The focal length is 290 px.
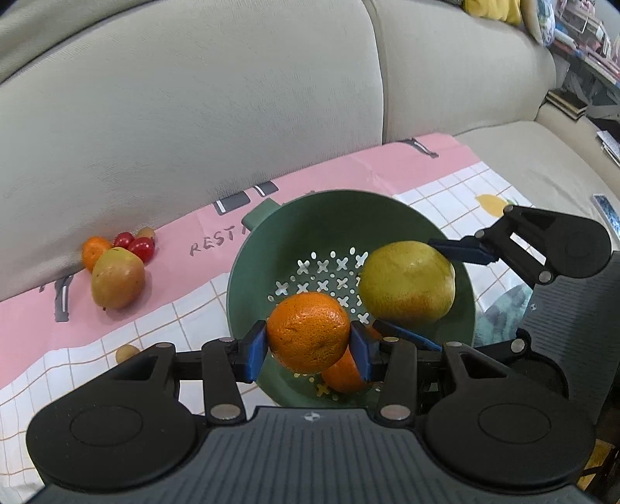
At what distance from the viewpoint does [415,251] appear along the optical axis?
18.1 centimetres

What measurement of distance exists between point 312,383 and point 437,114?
0.52 m

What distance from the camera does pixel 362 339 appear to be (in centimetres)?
11.9

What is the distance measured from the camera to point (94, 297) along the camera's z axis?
0.776ft

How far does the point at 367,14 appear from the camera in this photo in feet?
1.07

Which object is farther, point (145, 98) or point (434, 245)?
point (145, 98)

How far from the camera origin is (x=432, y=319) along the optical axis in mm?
177

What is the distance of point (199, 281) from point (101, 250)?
14.4 cm

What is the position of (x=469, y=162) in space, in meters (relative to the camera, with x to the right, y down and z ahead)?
(0.267, -0.167, 0.424)

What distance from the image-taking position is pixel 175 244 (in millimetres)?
321

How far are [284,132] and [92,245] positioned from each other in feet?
0.96

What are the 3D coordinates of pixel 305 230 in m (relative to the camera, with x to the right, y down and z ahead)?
(-0.008, -0.026, 0.264)

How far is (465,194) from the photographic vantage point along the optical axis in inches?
14.93

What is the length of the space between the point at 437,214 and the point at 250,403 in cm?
31.3

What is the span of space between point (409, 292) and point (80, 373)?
1.057 ft

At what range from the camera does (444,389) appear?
0.08m

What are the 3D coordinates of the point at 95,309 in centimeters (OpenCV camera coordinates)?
(-25.4, 5.8, 26.4)

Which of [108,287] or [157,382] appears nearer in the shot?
[157,382]

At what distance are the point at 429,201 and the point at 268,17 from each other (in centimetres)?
33.1

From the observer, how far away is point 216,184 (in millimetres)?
358

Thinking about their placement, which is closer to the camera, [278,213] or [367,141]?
[278,213]

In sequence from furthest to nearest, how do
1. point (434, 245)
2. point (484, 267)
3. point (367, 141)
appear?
1. point (367, 141)
2. point (484, 267)
3. point (434, 245)

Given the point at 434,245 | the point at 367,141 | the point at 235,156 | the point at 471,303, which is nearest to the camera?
the point at 434,245
